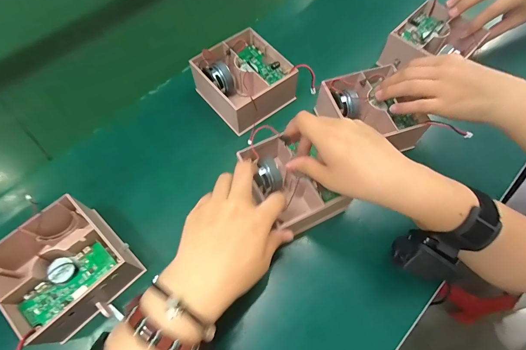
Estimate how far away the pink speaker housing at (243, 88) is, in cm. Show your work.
Endpoints: (206, 102), (280, 54)
True size ~ 11.8 cm
Apparent size = sqrt((280 - 206)**2 + (102 - 54)**2) = 88 px
Focal length ~ 280 px
Depth = focal length * true size / apparent size = 280 * 11.8 / 88 = 37.5 cm
